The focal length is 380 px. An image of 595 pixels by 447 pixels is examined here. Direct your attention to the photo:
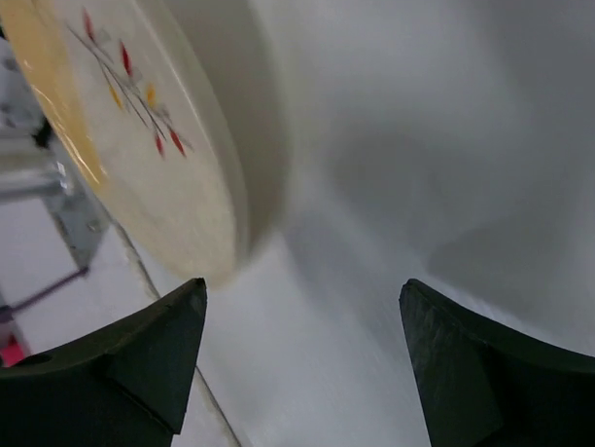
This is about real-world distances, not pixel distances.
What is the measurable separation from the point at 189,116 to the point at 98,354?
0.101 meters

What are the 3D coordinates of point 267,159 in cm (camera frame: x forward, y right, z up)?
(19.6, -1.5, 3.3)

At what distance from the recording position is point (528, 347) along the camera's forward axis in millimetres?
78

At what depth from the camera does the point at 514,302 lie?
134 mm

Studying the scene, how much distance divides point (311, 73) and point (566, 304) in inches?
5.15

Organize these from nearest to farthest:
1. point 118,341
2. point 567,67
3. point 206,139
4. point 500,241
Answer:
point 118,341
point 567,67
point 500,241
point 206,139

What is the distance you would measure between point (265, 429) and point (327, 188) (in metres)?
0.187

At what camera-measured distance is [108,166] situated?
252 mm

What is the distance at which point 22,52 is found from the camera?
24.6cm

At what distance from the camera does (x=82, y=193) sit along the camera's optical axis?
343 mm

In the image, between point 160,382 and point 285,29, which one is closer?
point 160,382

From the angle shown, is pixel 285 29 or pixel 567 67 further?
pixel 285 29

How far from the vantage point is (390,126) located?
0.487ft

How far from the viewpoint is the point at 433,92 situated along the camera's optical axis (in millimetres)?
135

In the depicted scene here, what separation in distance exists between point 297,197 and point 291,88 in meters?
0.050

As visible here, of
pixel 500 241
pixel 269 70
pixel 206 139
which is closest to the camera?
pixel 500 241

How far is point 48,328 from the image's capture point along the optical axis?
0.565 metres

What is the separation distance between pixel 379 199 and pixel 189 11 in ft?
0.474

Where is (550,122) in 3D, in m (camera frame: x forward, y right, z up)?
(0.114, 0.077, 0.031)

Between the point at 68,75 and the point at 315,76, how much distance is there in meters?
0.152

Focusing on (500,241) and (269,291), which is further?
(269,291)

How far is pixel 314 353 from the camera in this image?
0.692 feet

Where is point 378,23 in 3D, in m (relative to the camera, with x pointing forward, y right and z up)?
(0.141, 0.030, 0.074)
